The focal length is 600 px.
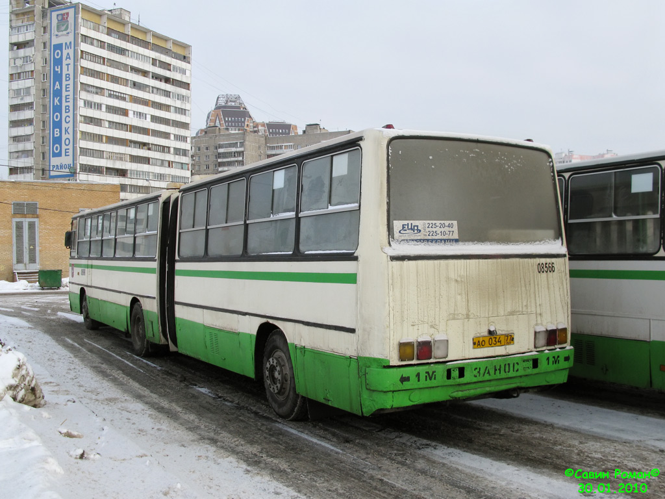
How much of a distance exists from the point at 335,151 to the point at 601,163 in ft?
12.2

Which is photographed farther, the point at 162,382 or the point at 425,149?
the point at 162,382

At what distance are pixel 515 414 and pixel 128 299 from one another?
8.59 metres

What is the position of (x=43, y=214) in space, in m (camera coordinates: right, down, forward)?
(-21.52, -2.63, 44.53)

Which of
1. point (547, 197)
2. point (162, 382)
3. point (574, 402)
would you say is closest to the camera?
point (547, 197)

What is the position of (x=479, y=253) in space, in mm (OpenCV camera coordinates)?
(1412, 34, 5746)

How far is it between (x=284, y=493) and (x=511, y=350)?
2.59 m

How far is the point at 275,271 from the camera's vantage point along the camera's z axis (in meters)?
6.97

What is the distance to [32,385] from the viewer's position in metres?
7.09

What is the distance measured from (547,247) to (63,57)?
275 ft

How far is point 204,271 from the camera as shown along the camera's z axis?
29.6 feet

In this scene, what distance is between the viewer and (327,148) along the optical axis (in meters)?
6.18

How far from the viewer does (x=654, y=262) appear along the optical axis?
684cm

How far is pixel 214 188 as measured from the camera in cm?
891

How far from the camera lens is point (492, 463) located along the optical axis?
208 inches

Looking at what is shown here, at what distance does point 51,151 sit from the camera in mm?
71375

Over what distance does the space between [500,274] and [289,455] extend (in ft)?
8.76

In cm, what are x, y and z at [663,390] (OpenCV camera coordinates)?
(380, 161, 687)

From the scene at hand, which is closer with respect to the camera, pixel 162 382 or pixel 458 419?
pixel 458 419

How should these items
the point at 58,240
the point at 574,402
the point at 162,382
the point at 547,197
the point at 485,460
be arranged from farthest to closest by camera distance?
the point at 58,240 > the point at 162,382 > the point at 574,402 > the point at 547,197 > the point at 485,460

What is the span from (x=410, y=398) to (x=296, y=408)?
1.83 m

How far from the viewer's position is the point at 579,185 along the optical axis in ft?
25.7
